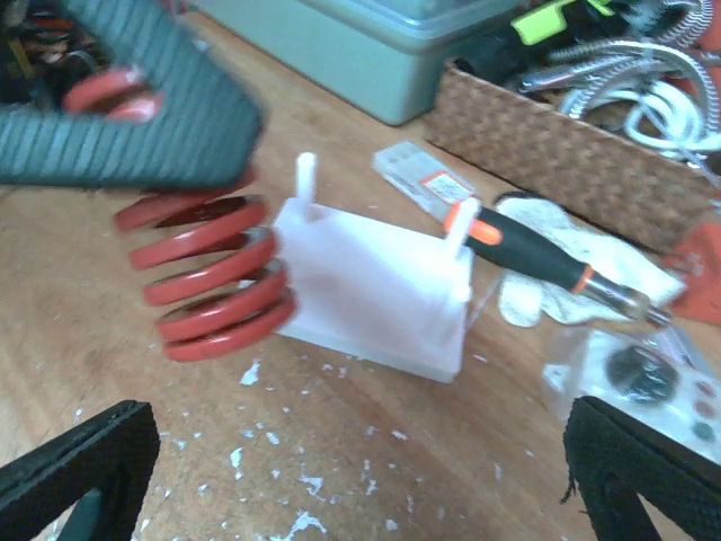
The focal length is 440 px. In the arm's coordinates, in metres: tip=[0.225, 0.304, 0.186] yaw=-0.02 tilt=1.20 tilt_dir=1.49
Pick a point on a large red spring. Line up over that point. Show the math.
Large red spring: pixel (211, 327)
Spot straight below the gripper: below the image
Gap right in the image ≈ -0.031 m
Gap up in the image ≈ 0.003 m
Image right, in the arm's axes = (cos(yaw), sin(yaw)) = (cos(-0.02), sin(-0.02)) = (1.000, -0.020)
Image up, in the arm's axes = (-sin(yaw), cos(yaw)) = (0.020, 1.000)
Move = gap right × image right + gap up × image up = -0.031 × (1.000, -0.020) + 0.003 × (0.020, 1.000) = (-0.031, 0.004) m
Goal = tip + move = (0.225, 0.304) + (-0.031, 0.004) = (0.194, 0.308) m
Distance to move = √((-0.031)² + 0.004²) = 0.031 m
Lined up before moving (within 0.02 m)? 0.031 ≥ 0.02, so no
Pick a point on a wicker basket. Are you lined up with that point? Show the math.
Wicker basket: pixel (642, 196)
Spot straight below the gripper: below the image
Gap right in the image ≈ 0.258 m
Gap up in the image ≈ 0.257 m
Image right, in the arm's axes = (cos(yaw), sin(yaw)) = (cos(-0.02), sin(-0.02)) = (1.000, -0.020)
Image up, in the arm's axes = (-sin(yaw), cos(yaw)) = (0.020, 1.000)
Move = gap right × image right + gap up × image up = 0.258 × (1.000, -0.020) + 0.257 × (0.020, 1.000) = (0.263, 0.252) m
Goal = tip + move = (0.225, 0.304) + (0.263, 0.252) = (0.488, 0.556) m
Distance to move = √(0.263² + 0.252²) = 0.364 m
Lined up (within 0.02 m)? 0.364 ≥ 0.02, so no
